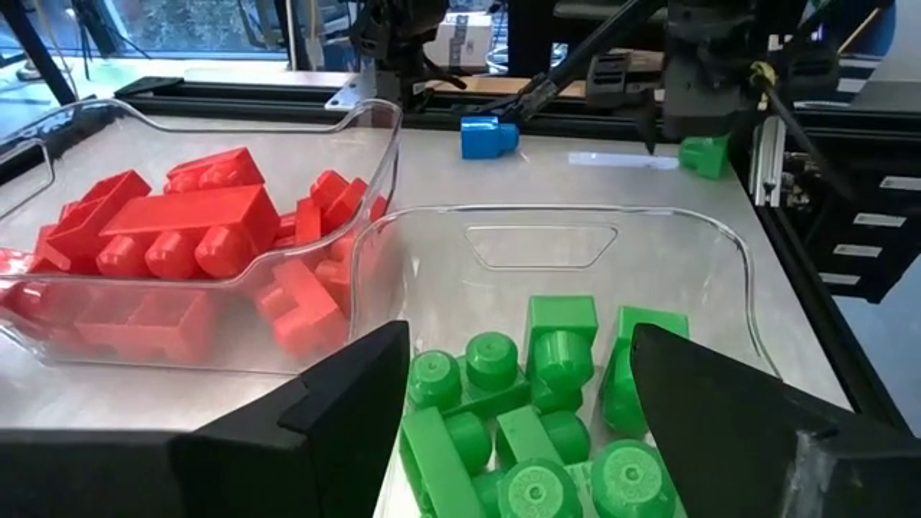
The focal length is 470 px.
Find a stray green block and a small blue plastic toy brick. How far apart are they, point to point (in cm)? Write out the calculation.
Stray green block: at (701, 153), depth ≈ 44.1 cm
Small blue plastic toy brick: at (487, 135), depth ≈ 46.7 cm
Gap in the image plane ≈ 20.4 cm
Depth gap = 46.7 - 44.1 = 2.6 cm
Straight-line distance = √(gap in the image plane² + depth gap²) = √(20.4² + 2.6²) = 20.6 cm
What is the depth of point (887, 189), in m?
0.451
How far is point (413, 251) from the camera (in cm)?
37.4
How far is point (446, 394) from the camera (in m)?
0.225
